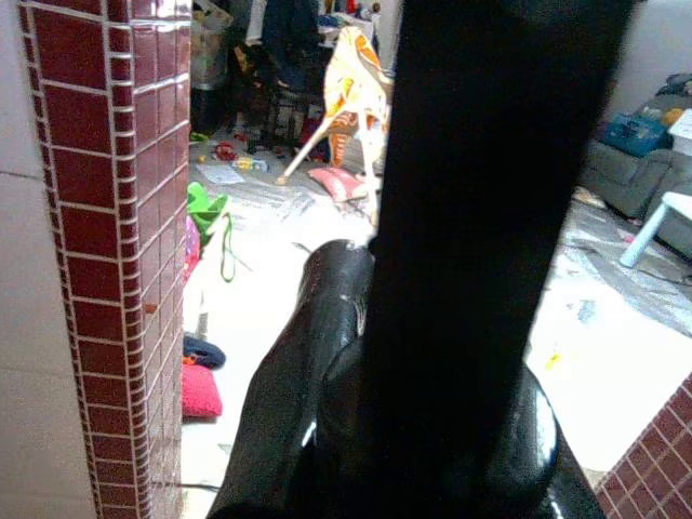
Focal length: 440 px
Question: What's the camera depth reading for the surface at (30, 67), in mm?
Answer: 328

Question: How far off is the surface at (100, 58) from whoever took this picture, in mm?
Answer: 326

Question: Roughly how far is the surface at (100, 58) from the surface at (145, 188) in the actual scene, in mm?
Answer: 121

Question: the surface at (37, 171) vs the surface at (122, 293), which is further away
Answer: surface at (122, 293)

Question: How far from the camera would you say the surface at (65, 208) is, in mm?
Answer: 384

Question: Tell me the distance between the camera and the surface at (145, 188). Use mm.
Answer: 415

